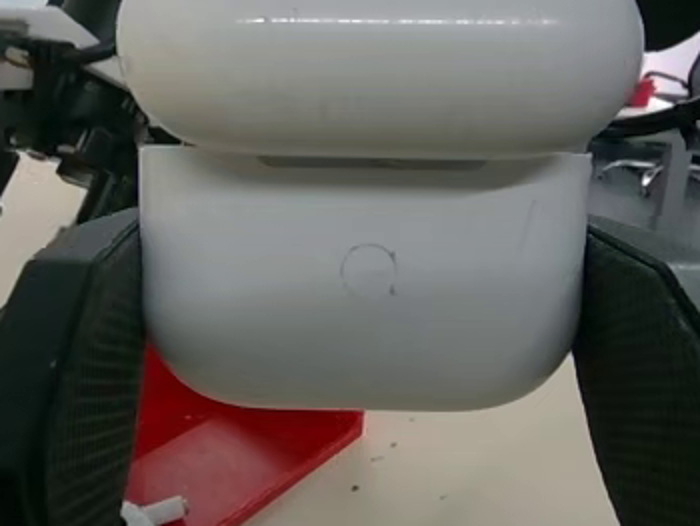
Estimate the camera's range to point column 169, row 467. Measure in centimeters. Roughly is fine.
25 centimeters
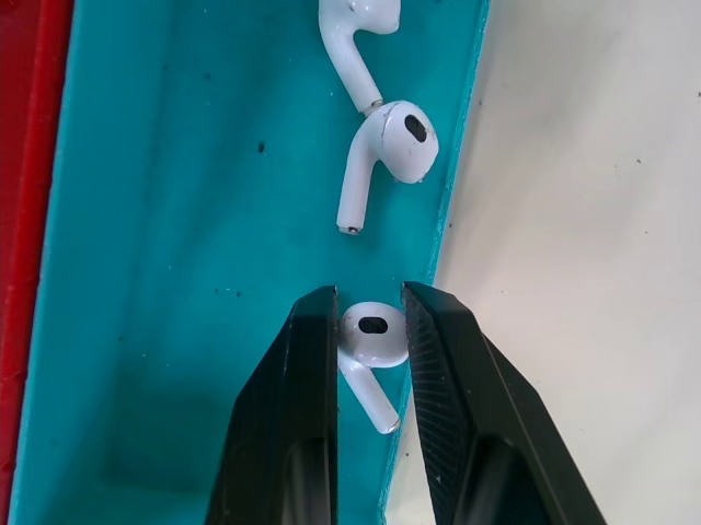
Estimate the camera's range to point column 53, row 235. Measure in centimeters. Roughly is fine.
8 centimeters
